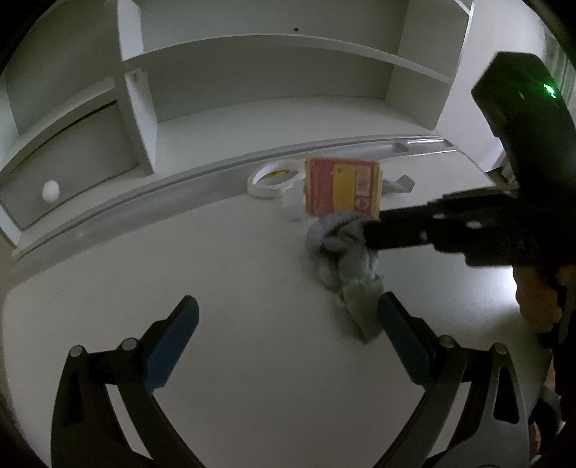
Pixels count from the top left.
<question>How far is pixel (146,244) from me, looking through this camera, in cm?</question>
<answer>14.8 cm</answer>
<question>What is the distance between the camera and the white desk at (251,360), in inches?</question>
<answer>4.4 in</answer>
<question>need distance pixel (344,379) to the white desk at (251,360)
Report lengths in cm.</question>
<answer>5.6 cm</answer>
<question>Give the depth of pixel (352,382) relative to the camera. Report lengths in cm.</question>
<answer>10.7 cm</answer>
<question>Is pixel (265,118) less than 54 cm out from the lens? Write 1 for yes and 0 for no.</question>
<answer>1</answer>
